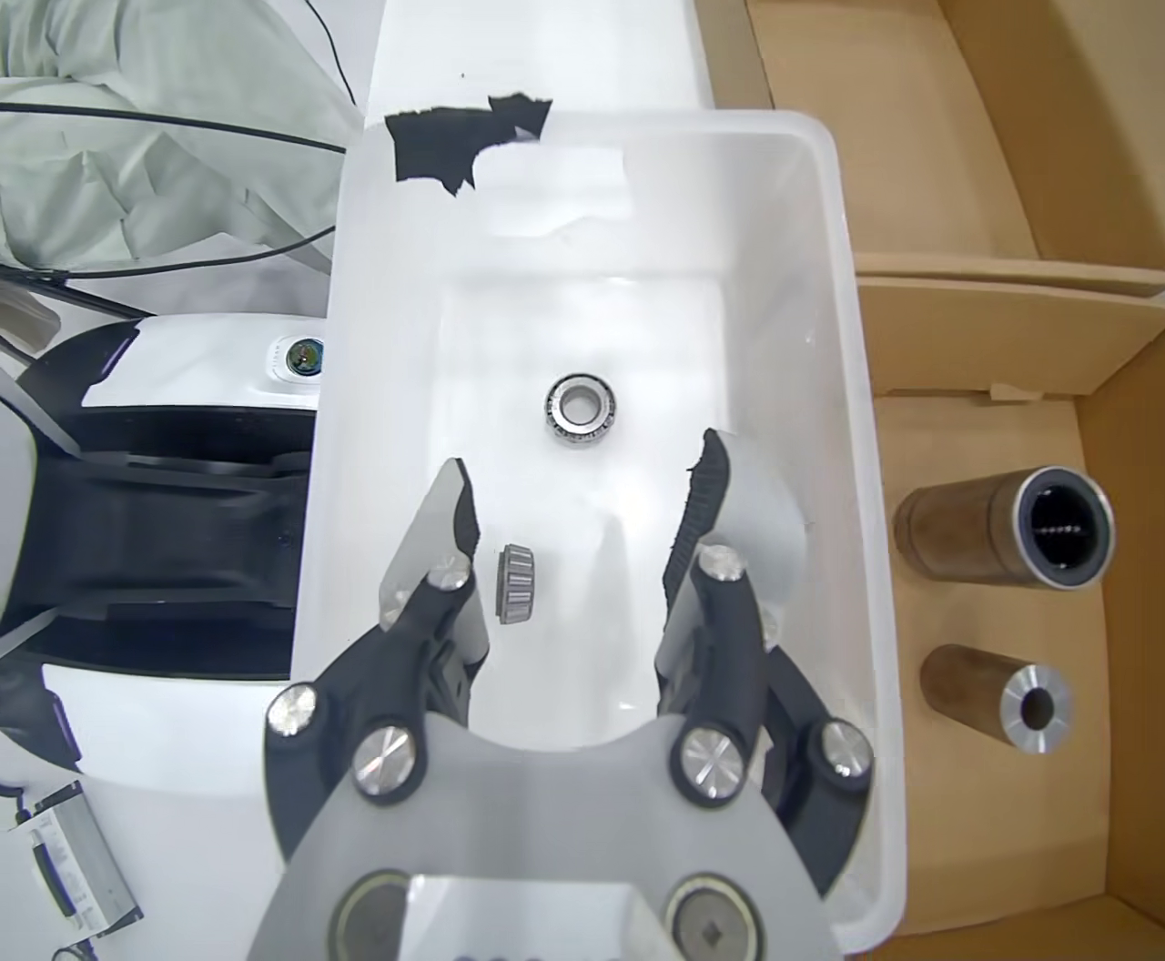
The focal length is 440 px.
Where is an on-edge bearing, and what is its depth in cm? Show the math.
Location: (514, 581)
Edge pixels: (515, 545), (515, 622)
Size in pixels = 622 - 545 = 77 px
True size ≈ 3.5 cm
Distance from the camera = focal length · true size / size in pixels = 440 · 3.5 / 77 = 20.0 cm
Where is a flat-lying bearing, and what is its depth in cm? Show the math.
Location: (582, 408)
Edge pixels: (547, 423), (613, 394)
Size in pixels = √((613 - 547)² + (423 - 394)²) = 72 px
True size ≈ 3.8 cm
Distance from the camera = focal length · true size / size in pixels = 440 · 3.8 / 72 = 23.2 cm
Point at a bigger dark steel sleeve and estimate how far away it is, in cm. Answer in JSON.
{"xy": [963, 535], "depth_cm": 18.3}
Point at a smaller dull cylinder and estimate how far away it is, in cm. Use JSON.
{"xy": [963, 683], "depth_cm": 18.7}
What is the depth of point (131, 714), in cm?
41.6
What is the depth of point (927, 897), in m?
0.190
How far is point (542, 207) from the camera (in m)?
0.207
